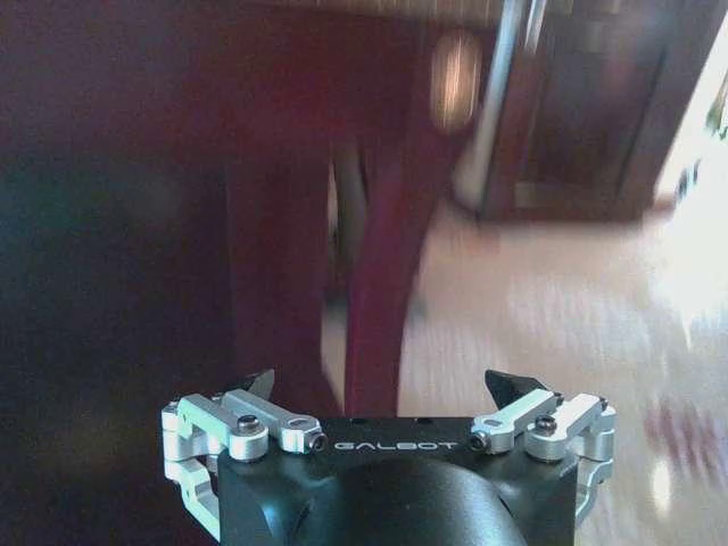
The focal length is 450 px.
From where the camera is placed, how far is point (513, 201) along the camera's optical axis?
192.5 centimetres

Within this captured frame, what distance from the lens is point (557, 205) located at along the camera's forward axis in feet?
6.427

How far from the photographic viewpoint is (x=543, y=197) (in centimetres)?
193.2

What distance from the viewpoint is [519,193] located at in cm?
191.0

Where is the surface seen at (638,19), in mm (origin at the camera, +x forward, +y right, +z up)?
(1621, 1029, 943)

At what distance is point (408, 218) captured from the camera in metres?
0.433

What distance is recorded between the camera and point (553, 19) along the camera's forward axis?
5.042 ft

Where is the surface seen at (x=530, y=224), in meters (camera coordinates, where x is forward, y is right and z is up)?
(1.999, 0.773, 0.232)

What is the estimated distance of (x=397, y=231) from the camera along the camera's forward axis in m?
0.442

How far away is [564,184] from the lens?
1.930 meters

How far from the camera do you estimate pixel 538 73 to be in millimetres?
1634
